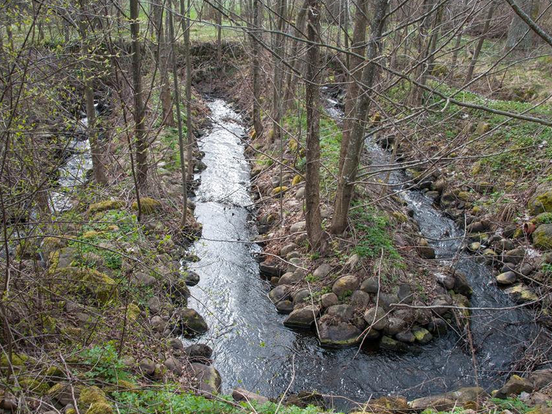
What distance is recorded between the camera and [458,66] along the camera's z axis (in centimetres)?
615

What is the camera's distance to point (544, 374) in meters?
6.03

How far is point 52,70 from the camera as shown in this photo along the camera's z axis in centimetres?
495

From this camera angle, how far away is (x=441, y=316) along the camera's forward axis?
7.52 meters

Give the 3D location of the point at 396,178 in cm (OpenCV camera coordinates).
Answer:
(357, -86, 1261)

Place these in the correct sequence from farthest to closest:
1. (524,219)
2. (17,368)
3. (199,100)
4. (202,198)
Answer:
(199,100) → (202,198) → (524,219) → (17,368)

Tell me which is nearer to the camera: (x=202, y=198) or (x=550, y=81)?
(x=202, y=198)

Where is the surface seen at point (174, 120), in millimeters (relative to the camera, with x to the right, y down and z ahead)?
(-3502, -2985, 14395)

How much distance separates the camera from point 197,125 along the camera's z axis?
16648mm

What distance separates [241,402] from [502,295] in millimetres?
5988

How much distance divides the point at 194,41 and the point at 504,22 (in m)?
14.4

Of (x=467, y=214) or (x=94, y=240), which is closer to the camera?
(x=94, y=240)

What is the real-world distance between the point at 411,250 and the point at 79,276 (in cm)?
611

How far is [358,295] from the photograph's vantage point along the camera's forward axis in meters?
7.56

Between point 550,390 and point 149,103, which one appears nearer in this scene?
point 550,390

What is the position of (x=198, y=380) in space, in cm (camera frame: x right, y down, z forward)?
(-102, 227, 551)

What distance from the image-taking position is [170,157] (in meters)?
12.5

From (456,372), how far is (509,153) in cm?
708

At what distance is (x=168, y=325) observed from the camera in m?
6.40

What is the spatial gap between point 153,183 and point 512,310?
7.94 metres

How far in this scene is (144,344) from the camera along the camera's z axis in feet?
17.8

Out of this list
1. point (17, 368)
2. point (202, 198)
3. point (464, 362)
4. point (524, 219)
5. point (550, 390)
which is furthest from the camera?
point (202, 198)

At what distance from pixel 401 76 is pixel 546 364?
5.84 meters
